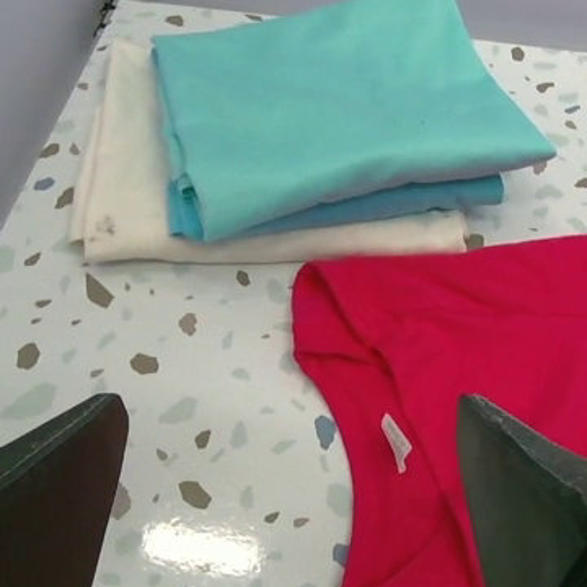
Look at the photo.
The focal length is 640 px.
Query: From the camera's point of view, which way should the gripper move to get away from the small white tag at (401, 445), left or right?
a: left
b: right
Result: a
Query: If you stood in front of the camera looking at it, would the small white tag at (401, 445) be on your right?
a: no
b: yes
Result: a
